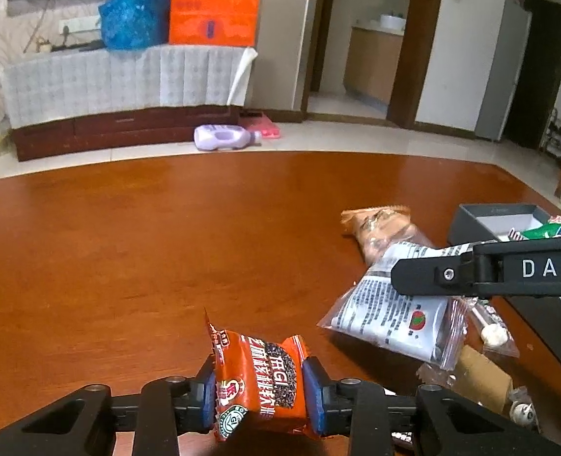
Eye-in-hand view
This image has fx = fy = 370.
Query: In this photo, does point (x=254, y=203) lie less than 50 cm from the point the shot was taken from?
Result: yes
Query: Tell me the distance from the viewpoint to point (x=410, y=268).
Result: It's 17.6 cm away.
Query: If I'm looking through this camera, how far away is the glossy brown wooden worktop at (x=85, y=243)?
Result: That's 28.1 cm.
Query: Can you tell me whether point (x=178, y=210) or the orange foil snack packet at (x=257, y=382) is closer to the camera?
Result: Closer: the orange foil snack packet at (x=257, y=382)
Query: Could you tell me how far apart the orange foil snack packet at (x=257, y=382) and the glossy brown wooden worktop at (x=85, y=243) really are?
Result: Best guess: 23.0 cm.
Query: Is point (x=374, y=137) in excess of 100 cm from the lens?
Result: yes
